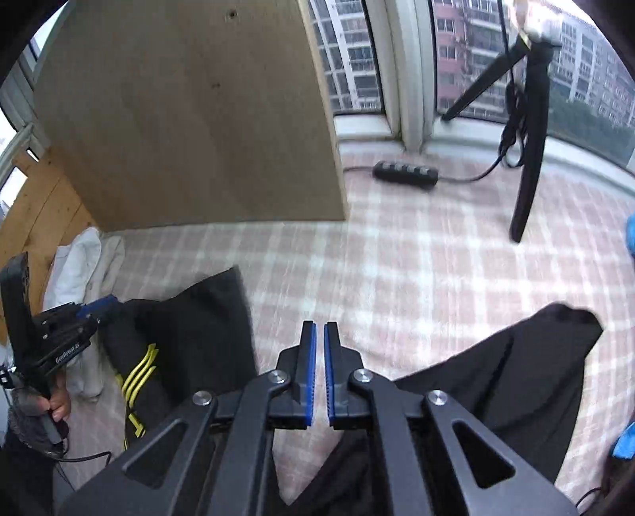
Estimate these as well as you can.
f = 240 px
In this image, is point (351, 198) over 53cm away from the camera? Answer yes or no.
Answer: no
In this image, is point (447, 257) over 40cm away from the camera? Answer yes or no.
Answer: no
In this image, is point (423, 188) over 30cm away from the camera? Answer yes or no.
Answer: no
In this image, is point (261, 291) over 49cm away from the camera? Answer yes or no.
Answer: no
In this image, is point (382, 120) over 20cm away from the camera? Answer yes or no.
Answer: yes
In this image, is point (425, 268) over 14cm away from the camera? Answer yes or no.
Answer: yes
